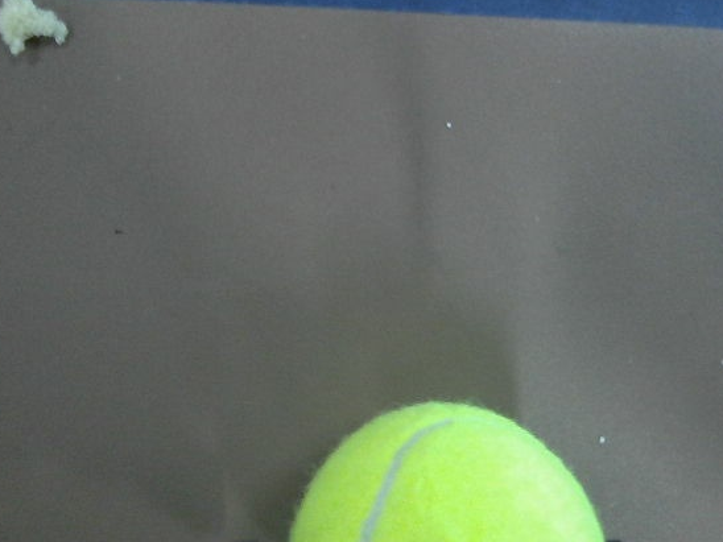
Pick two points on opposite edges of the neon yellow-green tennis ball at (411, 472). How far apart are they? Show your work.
Real size ~ 5.4 cm
Endpoints: (318, 472), (569, 472)
Apparent size = 569 - 318 = 251 px
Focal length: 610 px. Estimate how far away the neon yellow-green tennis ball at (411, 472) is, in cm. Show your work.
Distance = focal length * real size / apparent size = 610 * 5.4 / 251 = 13.1 cm
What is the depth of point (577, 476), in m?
0.168
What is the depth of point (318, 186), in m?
0.160
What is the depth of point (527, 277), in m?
0.165
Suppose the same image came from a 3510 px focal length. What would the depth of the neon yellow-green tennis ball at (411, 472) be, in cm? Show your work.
Distance = focal length * real size / apparent size = 3510 * 5.4 / 251 = 75.5 cm
